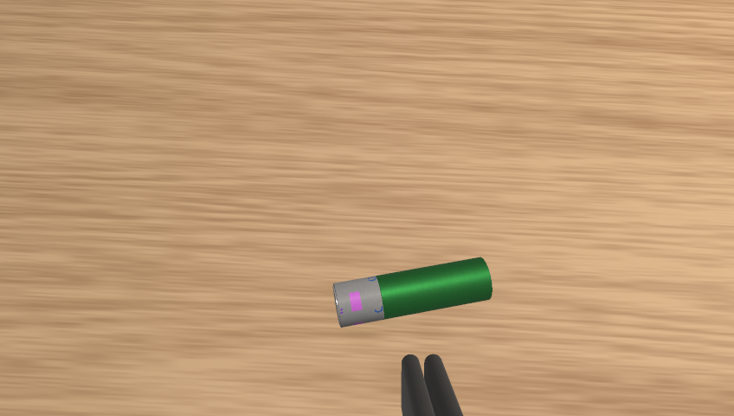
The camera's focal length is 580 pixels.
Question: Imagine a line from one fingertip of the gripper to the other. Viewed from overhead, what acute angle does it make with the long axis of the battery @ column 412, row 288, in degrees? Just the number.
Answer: 11

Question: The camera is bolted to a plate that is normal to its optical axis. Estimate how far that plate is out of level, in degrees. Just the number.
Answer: 27

